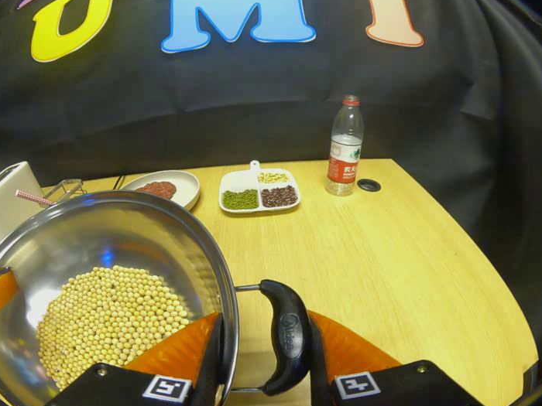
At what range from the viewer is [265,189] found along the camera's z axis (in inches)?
20.10

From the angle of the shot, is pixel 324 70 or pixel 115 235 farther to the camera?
pixel 324 70

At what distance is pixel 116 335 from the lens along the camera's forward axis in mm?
149

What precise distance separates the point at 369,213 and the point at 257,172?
270mm

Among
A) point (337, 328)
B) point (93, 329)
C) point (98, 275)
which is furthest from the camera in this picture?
point (98, 275)

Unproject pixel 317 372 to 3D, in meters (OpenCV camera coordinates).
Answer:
(0.020, 0.075, 0.075)

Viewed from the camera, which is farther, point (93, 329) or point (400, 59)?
point (400, 59)

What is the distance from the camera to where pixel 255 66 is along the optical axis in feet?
1.586

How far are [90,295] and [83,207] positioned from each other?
10.1 cm

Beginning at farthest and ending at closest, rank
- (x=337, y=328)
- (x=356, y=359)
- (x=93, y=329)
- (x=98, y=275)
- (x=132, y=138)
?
(x=132, y=138)
(x=98, y=275)
(x=93, y=329)
(x=337, y=328)
(x=356, y=359)

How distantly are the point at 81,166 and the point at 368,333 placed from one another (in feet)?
2.751

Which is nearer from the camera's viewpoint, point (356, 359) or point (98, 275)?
point (356, 359)

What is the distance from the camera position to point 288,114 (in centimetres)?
56.3

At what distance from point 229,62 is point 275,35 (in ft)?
0.420

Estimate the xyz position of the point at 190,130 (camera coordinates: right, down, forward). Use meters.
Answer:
(-0.197, -0.206, 0.567)

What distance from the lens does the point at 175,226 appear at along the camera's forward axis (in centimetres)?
18.1

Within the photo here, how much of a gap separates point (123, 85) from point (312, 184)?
21.26 inches

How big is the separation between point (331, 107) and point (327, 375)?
1.978ft

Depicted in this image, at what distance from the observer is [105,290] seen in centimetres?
18.3

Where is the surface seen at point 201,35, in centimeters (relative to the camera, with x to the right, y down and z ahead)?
(-14.7, -43.0, 42.2)

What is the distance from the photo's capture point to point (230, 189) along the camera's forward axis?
1.679 feet

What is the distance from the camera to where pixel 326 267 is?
1.132 feet

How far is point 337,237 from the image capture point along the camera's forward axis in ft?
1.314
